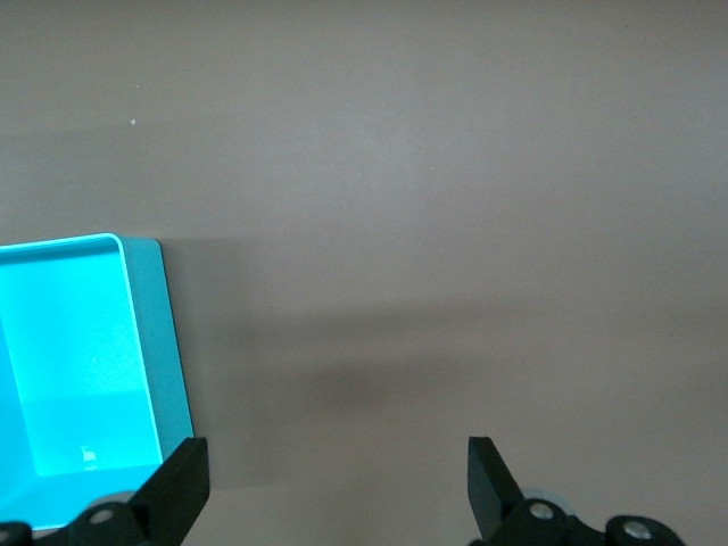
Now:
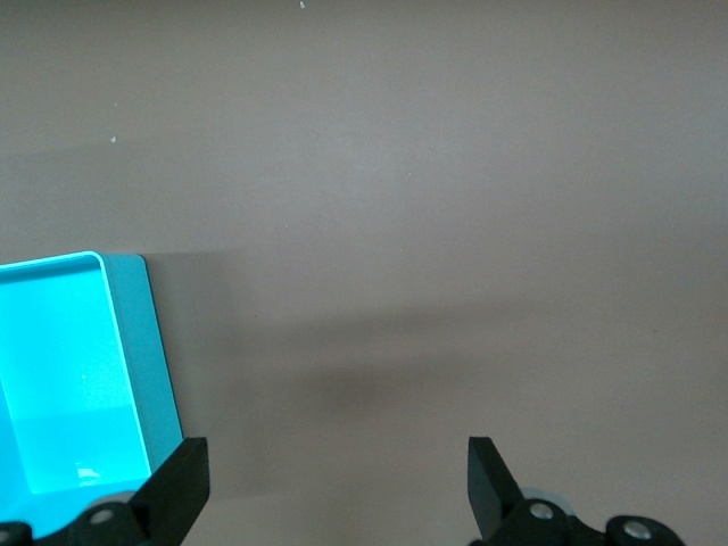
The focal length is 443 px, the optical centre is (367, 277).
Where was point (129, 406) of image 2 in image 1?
[141, 391]
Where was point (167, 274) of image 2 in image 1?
[183, 260]
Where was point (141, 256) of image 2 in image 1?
[157, 241]
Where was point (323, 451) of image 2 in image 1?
[333, 443]
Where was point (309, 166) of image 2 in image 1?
[331, 156]
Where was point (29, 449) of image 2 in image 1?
[37, 431]
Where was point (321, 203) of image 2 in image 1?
[341, 194]
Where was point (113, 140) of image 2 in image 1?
[132, 122]
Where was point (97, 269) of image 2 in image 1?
[115, 251]
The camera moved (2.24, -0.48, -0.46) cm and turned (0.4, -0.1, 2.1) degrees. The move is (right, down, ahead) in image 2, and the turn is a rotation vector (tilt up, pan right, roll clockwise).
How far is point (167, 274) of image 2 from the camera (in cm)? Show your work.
Same point in image 1: (183, 260)
Lens distortion: small
With the camera's turn undone = (183, 260) rotated by (-0.4, 0.1, -2.1) degrees = (183, 270)
Shift in x = 183 − 167 = 16 px
Pixels from centre = 183 − 367 = -184 px
Depth = (focal length × move right − pixels from centre × move ahead) / shift = (443 × 2.24 − (-184) × (-0.46)) / 16 = (992.32 − 84.64) / 16 = 907.68 / 16 = 56.7 cm
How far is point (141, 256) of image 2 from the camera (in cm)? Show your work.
Same point in image 1: (157, 241)
Lens distortion: small
With the camera's turn undone = (157, 241) rotated by (-0.4, 0.1, -2.1) degrees = (157, 252)
Shift in x = 157 − 141 = 16 px
Pixels from centre = 157 − 367 = -210 px
Depth = (focal length × move right − pixels from centre × move ahead) / shift = (443 × 2.24 − (-210) × (-0.46)) / 16 = (992.32 − 96.6) / 16 = 895.72 / 16 = 56.0 cm
